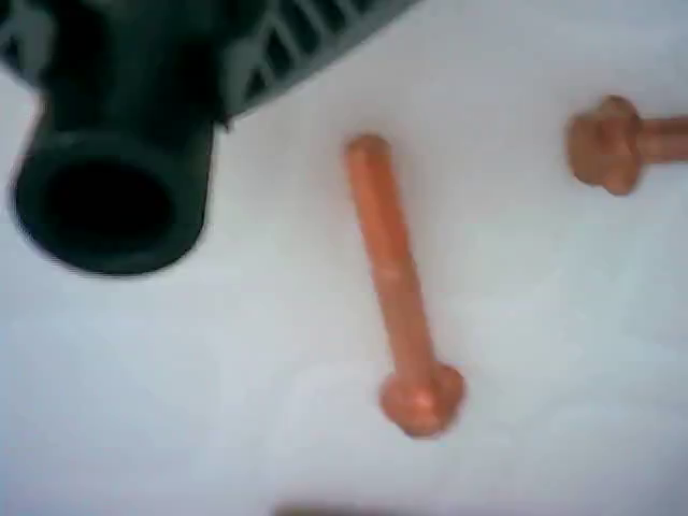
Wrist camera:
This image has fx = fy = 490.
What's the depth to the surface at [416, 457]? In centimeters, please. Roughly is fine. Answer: 16
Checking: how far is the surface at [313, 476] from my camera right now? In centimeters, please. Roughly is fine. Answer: 17
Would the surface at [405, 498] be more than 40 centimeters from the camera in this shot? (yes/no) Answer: No
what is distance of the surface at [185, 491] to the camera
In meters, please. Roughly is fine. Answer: 0.17
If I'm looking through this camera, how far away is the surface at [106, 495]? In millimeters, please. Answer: 165
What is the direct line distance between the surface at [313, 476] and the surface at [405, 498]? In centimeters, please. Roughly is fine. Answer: 3
